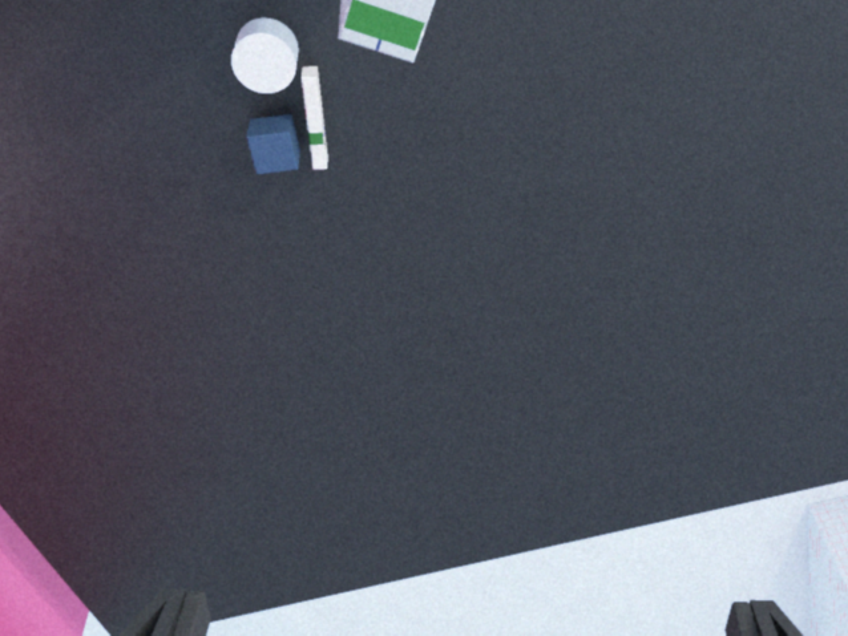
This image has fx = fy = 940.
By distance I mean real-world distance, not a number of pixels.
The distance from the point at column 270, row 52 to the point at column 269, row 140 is 5.4 centimetres.
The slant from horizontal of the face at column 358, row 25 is 0°.
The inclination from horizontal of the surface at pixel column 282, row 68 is 0°.
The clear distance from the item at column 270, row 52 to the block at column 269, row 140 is 2.5 centimetres.
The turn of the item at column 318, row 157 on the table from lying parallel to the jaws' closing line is 89°.
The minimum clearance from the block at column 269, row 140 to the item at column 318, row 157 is 0.8 centimetres.
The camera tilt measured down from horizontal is 52°.
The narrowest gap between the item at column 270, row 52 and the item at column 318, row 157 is 0.5 centimetres.
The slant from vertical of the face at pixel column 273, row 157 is 90°.
